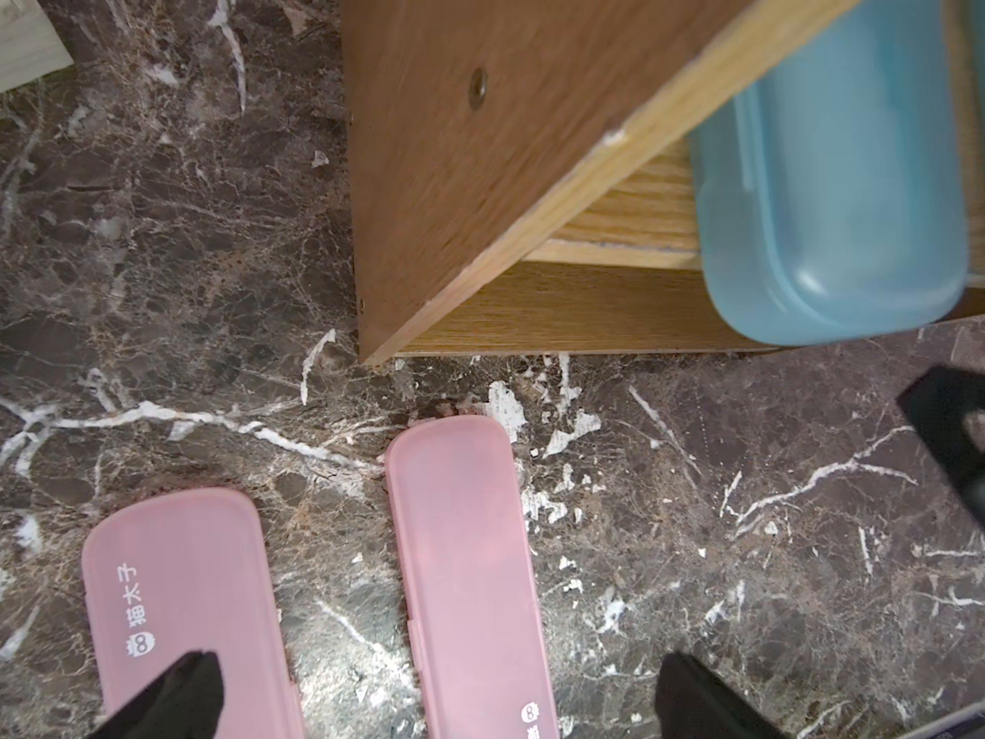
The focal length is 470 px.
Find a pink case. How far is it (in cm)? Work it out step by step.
Pixel: (463, 549)
Edges: (410, 635), (539, 614)
Apparent size = √((539 - 410)² + (635 - 614)²) = 131 px
Actual size ≈ 7.7 cm
Distance from the camera = focal length · actual size / apparent size = 470 · 7.7 / 131 = 27.6 cm
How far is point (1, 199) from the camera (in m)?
0.214
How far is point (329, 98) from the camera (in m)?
0.266
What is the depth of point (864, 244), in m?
0.108
